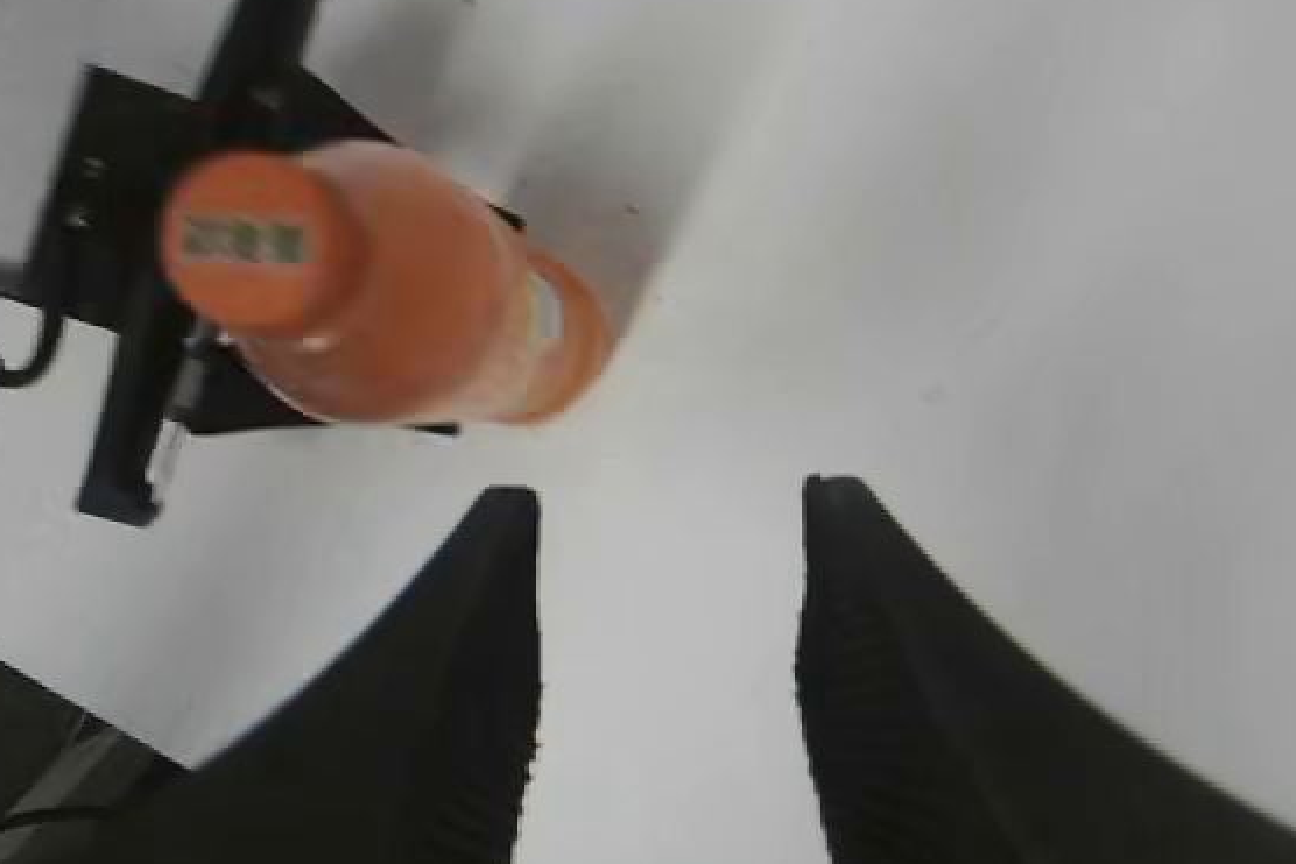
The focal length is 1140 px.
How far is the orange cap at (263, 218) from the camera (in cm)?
18.8
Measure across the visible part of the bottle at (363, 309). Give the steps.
Actual span ≈ 5.5 cm
Endpoints: (291, 402), (459, 187)
Span in pixels = √((459 − 291)² + (402 − 187)²) = 273 px
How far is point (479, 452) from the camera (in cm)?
41.9
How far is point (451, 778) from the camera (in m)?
0.079
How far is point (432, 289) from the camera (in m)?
0.215
